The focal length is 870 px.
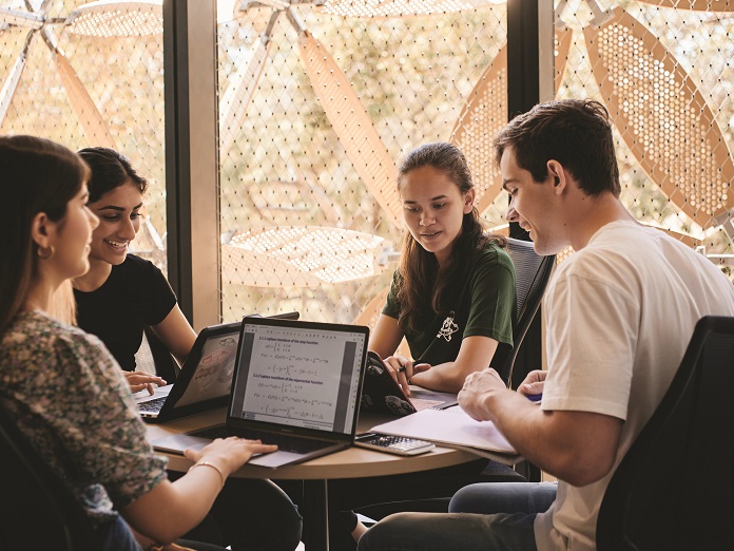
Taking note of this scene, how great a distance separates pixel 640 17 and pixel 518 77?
1.46ft

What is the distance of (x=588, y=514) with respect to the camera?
152 cm

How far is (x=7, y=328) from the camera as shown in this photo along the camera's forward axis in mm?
1311

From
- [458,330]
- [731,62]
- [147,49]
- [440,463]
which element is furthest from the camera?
[147,49]

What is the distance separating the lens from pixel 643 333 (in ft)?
4.78

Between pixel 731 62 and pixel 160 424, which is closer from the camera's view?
pixel 160 424

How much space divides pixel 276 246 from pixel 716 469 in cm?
222

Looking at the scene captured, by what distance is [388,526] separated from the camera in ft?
5.60

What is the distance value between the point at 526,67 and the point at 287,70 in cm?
93

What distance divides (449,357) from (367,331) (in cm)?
85

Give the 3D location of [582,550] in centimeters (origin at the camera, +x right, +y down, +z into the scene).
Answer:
(37, 47, 151)

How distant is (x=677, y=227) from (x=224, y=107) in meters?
1.80

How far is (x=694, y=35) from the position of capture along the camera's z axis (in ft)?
9.92

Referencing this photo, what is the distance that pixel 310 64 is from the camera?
339cm

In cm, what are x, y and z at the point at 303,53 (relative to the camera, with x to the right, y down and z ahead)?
(-25, -87, 339)

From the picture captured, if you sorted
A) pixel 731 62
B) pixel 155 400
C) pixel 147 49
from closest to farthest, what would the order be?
1. pixel 155 400
2. pixel 731 62
3. pixel 147 49

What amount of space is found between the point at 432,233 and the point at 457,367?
49 cm

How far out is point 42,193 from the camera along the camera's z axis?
1345 mm

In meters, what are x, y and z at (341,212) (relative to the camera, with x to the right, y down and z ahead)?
(-0.10, -0.25, 3.40)

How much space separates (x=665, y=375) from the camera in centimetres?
149

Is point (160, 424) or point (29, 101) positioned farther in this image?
point (29, 101)

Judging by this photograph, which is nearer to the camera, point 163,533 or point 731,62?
point 163,533

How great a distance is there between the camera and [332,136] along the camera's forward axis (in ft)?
11.1
